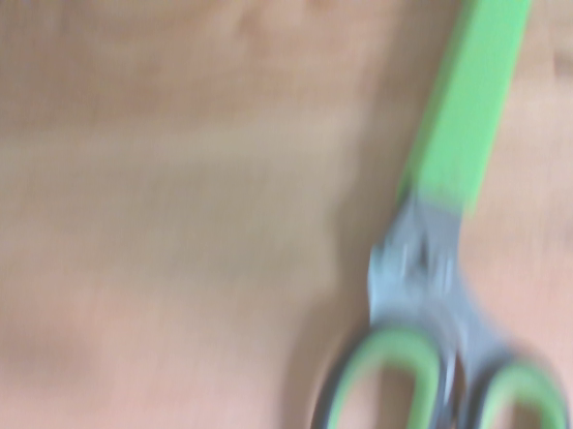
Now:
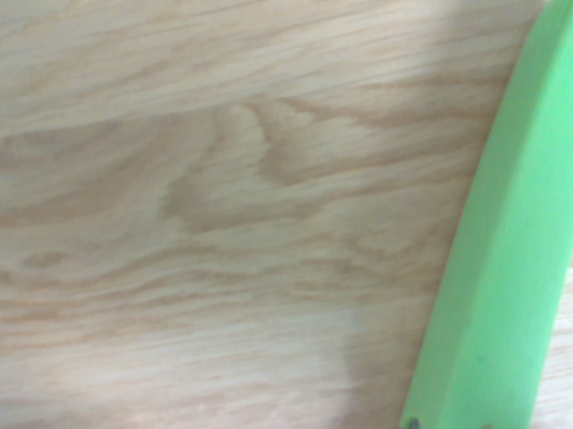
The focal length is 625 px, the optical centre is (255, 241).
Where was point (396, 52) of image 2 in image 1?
out of view
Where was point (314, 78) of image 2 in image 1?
out of view
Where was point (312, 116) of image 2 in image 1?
out of view
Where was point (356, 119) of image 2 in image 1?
out of view
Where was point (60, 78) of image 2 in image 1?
out of view
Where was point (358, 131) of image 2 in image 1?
out of view
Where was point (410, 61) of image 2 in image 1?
out of view
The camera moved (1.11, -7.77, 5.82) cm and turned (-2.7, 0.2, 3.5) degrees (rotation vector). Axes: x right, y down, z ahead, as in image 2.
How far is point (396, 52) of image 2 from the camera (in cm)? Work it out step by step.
In image 1: out of view, so can't triangulate
Depth by eye ≈ 16.3 cm
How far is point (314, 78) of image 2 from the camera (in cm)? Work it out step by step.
In image 1: out of view, so can't triangulate
Depth by eye ≈ 16.3 cm
